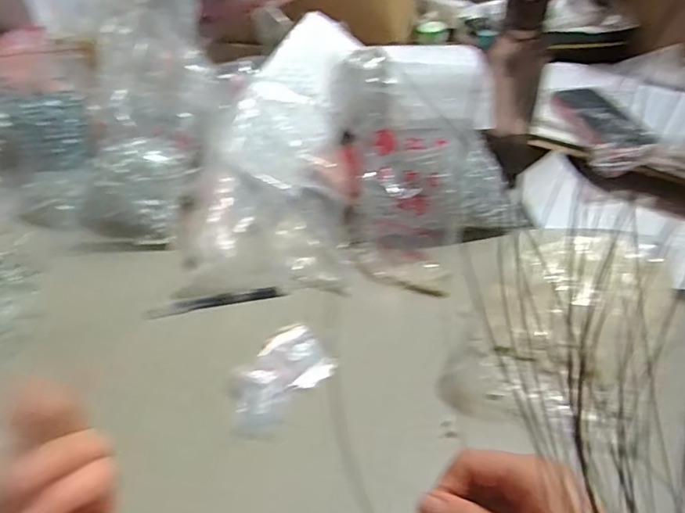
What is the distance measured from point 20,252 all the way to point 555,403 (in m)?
0.575

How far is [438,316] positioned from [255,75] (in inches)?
14.27

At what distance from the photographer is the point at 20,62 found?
73.0 cm

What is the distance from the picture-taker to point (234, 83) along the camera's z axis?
643 millimetres

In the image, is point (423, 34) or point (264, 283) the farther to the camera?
point (423, 34)

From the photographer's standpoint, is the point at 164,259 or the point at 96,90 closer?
the point at 164,259

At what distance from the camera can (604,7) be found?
0.871m

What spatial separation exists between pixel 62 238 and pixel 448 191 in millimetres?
443

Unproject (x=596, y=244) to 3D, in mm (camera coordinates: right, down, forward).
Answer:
(236, -11, 503)

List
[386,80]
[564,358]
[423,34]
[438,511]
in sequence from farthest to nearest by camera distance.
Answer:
1. [423,34]
2. [386,80]
3. [564,358]
4. [438,511]

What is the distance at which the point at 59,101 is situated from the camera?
2.212ft

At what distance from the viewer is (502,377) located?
0.470m

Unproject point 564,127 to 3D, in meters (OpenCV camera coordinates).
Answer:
(0.278, -0.161, 0.676)

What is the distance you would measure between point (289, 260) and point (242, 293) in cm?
5.9

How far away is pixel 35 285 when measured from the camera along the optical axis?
567 mm

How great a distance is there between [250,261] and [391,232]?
5.99 inches

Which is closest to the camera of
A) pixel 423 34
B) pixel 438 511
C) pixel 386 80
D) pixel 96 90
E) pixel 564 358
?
pixel 438 511

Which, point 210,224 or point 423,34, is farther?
point 423,34

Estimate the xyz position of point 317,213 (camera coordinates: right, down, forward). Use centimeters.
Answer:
(-2.7, -4.7, 59.1)

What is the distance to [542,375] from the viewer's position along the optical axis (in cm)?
47.3

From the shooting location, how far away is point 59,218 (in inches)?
25.36

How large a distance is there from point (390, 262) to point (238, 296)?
0.162 metres

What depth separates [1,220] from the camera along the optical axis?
25.57 inches
